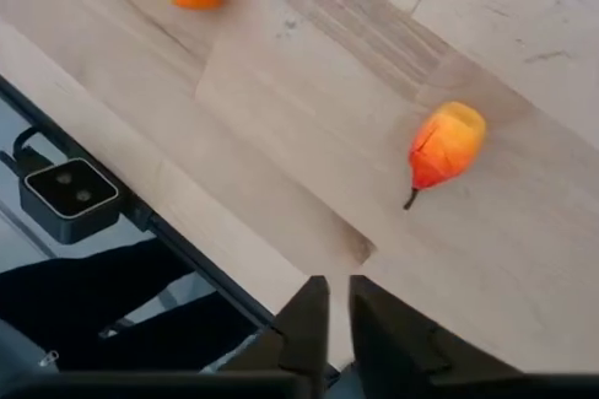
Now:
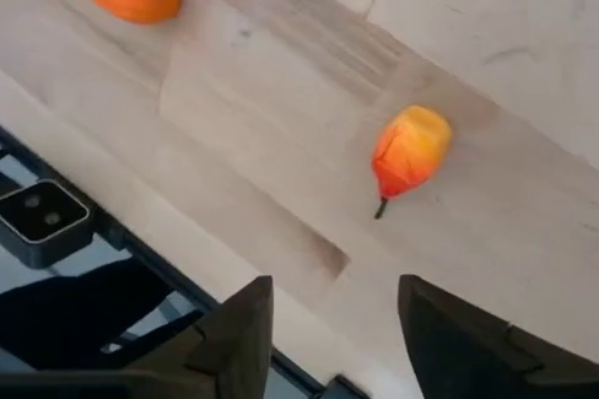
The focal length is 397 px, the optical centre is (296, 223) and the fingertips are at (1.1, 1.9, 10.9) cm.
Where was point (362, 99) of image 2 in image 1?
[401, 93]
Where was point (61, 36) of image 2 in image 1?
[105, 18]
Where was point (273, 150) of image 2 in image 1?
[309, 139]
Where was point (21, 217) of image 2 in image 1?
[54, 193]
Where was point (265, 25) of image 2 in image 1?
[312, 17]
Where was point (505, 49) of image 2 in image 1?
[544, 52]
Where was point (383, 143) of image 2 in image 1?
[421, 136]
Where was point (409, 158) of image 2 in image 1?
[446, 152]
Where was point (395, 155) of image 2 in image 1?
[433, 148]
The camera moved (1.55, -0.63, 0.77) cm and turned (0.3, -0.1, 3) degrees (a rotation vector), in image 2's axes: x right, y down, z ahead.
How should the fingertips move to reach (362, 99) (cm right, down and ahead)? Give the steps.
Match in image 1: (401, 93)
Lens distortion: small
With the camera's turn undone = (401, 93) rotated by (-0.3, 0.1, -3) degrees = (395, 90)
Parallax in x = 395 - 362 = 33 px
Pixels from centre = 395 - 296 = 99 px
Depth = (focal length · move right - pixels from centre · move ahead) / parallax = (397 · 1.55 - 99 · 0.77) / 33 = (615.35 - 76.23) / 33 = 539.12 / 33 = 16.3 cm
Right of the camera = (x - centre x) · depth / focal length = (362 - 296) · 16.3 / 397 = 2.7 cm
Down from the camera = (y - centre y) · depth / focal length = (99 - 223) · 16.3 / 397 = -5.1 cm
From the fingertips = (right, down, depth) - fingertips = (2.7, -5.1, 16.3) - (1.1, 1.9, 10.9) = (1.6, -7.0, 5.4) cm
Between the fingers? no
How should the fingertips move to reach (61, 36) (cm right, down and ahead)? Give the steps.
Match in image 1: (105, 18)
Lens distortion: small
With the camera's turn undone = (105, 18) rotated by (-0.3, 0.1, -3) degrees = (96, 31)
Parallax in x = 96 - 61 = 35 px
Pixels from centre = 96 - 296 = -200 px
Depth = (focal length · move right - pixels from centre · move ahead) / parallax = (397 · 1.55 - (-200) · 0.77) / 35 = (615.35 - (-154)) / 35 = 769.35 / 35 = 22.0 cm
Right of the camera ≈ -13.2 cm
Down from the camera ≈ -10.5 cm
From the fingertips = (right, down, depth) - fingertips = (-13.2, -10.5, 22.0) - (1.1, 1.9, 10.9) = (-14.3, -12.4, 11.1) cm
Between the fingers? no
